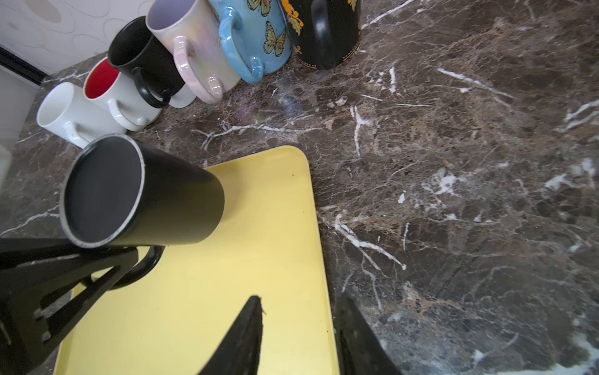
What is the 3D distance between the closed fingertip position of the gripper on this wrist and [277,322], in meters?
0.163

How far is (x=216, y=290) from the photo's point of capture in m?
0.260

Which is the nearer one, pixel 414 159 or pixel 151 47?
pixel 414 159

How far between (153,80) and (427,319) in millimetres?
452

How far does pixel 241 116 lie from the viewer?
1.108ft

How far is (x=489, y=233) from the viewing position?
20.2cm

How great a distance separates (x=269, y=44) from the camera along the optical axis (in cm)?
29.9

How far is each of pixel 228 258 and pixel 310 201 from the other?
4.94 inches

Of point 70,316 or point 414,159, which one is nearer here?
point 70,316

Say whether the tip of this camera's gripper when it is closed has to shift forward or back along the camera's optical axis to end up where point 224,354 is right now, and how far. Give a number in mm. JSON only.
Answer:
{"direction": "back", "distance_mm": 33}

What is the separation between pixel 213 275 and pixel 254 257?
6.0cm

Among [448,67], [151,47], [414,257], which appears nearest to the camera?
[414,257]

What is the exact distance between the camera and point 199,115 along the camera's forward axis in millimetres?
367

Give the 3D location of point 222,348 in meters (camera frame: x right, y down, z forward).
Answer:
(-0.023, 0.046, 0.063)

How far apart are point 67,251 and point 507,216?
1.221 ft

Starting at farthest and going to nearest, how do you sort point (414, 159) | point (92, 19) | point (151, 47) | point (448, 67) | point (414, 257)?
point (92, 19) → point (151, 47) → point (448, 67) → point (414, 159) → point (414, 257)

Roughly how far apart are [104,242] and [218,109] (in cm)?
26.8

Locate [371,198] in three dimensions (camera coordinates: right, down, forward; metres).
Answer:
(0.083, 0.015, 0.242)

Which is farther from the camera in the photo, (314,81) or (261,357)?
(314,81)

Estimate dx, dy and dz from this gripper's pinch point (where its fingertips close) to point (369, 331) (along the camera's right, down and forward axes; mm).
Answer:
(24, -6, -26)

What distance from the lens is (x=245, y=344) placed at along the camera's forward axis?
0.218ft

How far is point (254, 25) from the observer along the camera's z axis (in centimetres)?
27.0

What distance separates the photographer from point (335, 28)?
0.858 ft

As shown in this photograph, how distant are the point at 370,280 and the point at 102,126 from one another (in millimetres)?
486

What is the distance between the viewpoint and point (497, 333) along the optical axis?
0.180 m

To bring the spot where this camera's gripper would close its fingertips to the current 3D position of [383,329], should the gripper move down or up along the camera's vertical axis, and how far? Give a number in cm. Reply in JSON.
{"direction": "down", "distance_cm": 8.1}

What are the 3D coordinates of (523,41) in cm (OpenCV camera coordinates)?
(26.4, -15.8, 24.5)
